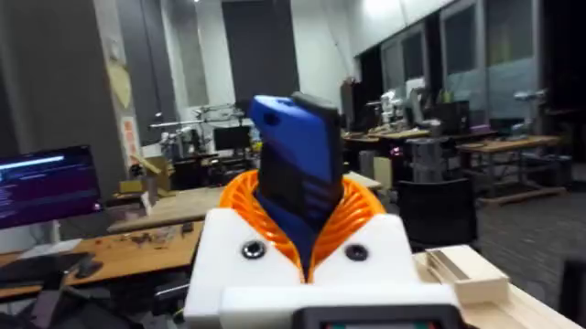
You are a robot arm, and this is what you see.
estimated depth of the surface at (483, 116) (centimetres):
479.9
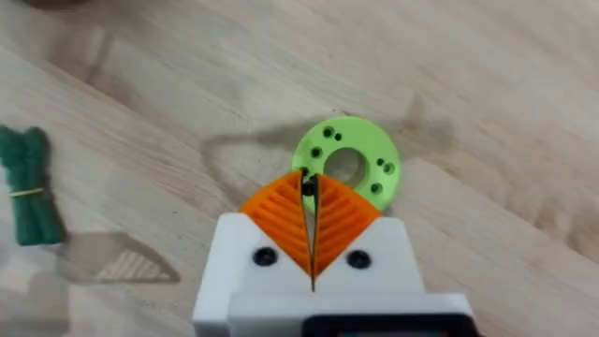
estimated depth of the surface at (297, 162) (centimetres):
27.8
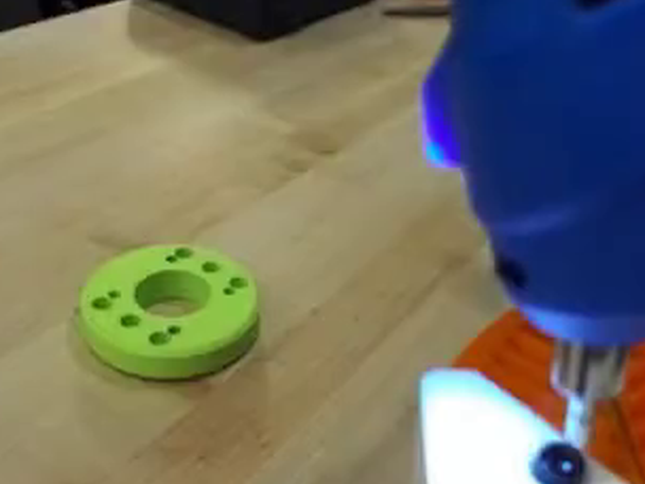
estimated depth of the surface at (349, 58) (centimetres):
73.9
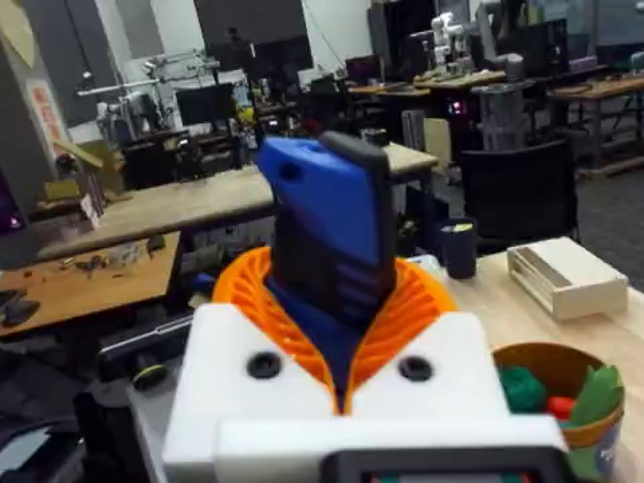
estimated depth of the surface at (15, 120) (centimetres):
303.6
